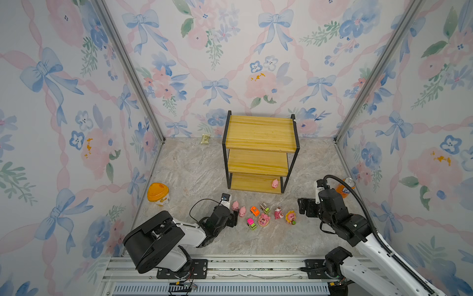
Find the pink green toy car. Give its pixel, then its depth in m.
(250, 221), 0.855 m
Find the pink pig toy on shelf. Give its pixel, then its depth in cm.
(275, 184), 97.1 cm
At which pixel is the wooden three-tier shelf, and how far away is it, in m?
(260, 154), 0.918 m
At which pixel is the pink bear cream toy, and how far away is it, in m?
(278, 213), 0.860 m
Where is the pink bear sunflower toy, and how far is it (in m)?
(290, 216), 0.848 m
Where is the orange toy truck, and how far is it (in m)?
(255, 211), 0.891 m
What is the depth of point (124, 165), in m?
0.89
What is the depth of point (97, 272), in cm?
70.7
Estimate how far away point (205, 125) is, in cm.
118.6
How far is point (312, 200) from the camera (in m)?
0.69
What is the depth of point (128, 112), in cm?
91.3
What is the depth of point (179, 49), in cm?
84.4
